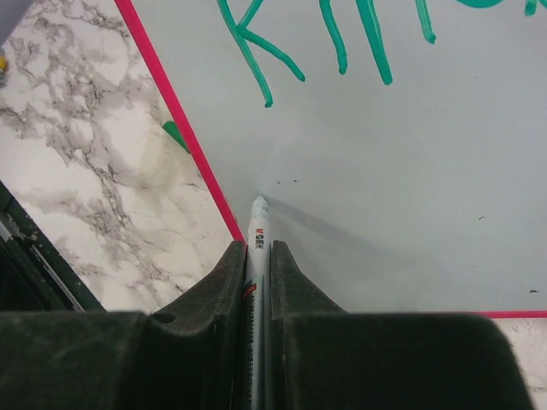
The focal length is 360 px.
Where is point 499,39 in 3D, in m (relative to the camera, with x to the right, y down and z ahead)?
(0.077, -0.056, 0.120)

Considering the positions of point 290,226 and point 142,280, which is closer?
point 290,226

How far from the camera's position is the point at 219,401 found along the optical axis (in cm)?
7.2

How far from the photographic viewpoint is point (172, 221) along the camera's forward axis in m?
0.335

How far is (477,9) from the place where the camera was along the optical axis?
4.54 inches

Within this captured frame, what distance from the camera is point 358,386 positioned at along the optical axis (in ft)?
0.104

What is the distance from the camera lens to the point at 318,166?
16.8cm

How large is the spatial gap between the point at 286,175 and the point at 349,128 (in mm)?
39

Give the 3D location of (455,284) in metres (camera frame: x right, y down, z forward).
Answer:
(0.104, 0.046, 0.205)

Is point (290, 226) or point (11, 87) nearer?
point (290, 226)

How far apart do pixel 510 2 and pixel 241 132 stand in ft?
0.355

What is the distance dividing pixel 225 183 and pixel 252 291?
3.27 inches

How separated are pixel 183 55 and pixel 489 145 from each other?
130mm

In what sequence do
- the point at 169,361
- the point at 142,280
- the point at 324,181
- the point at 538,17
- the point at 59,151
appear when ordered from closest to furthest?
the point at 169,361 < the point at 538,17 < the point at 324,181 < the point at 142,280 < the point at 59,151

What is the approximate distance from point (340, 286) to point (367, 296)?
1.8cm

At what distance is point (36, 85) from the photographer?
435mm

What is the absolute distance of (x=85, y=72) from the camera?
41.1 centimetres

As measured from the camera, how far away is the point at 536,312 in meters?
0.209

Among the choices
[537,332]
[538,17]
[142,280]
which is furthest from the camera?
[142,280]

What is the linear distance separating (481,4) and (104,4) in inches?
17.55

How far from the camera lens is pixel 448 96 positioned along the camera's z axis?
0.136 meters

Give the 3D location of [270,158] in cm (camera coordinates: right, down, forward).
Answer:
(-0.1, -2.2, 17.0)

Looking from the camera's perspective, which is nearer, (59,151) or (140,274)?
(140,274)
